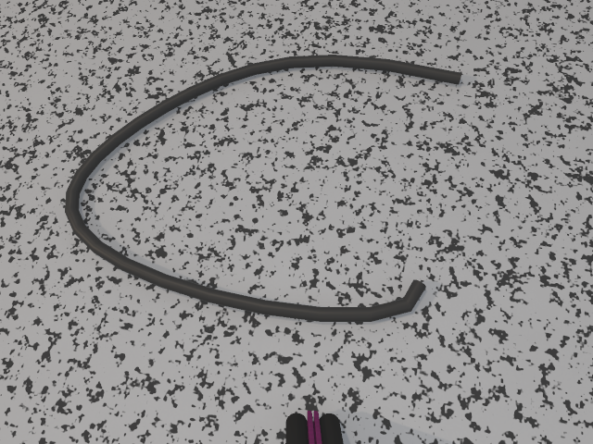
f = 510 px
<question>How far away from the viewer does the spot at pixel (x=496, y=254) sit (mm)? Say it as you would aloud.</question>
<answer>One hundred ninety-seven millimetres.</answer>
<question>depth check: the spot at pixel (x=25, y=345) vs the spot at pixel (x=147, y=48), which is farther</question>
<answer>The spot at pixel (x=147, y=48).</answer>
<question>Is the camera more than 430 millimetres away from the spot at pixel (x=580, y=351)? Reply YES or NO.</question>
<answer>NO.</answer>
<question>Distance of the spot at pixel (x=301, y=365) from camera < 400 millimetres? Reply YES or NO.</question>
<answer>YES.</answer>
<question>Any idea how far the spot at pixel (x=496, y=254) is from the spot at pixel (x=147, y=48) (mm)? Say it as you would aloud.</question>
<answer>One hundred eighty-eight millimetres.</answer>
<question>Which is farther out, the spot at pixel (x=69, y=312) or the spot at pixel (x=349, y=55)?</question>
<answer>The spot at pixel (x=349, y=55).</answer>
